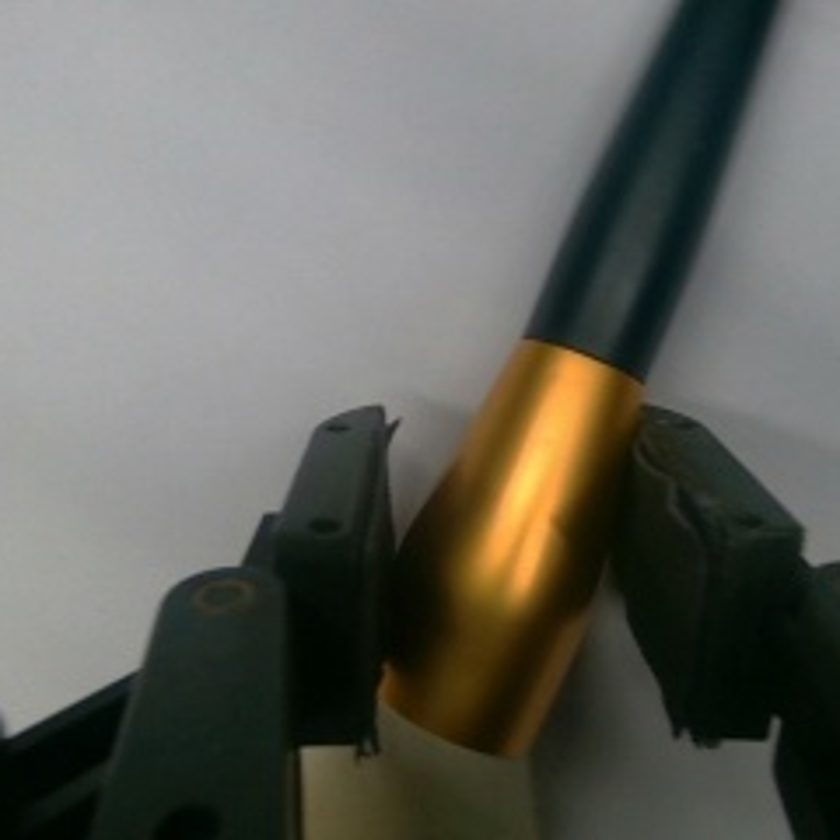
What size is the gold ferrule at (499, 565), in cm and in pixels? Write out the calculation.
True span ≈ 4.2 cm
Endpoints: (447, 737), (565, 352)
Span in the image = √((565 − 447)² + (737 − 352)²) = 403 px
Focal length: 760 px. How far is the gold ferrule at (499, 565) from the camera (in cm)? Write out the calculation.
Depth = focal length × true span ÷ span in the image = 760 × 4.2 ÷ 403 = 7.9 cm
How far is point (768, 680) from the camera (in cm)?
6.8
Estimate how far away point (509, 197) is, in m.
0.110
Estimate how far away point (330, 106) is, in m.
0.112
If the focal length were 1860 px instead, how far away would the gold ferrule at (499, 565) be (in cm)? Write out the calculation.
Depth = focal length × true span ÷ span in the image = 1860 × 4.2 ÷ 403 = 19.4 cm
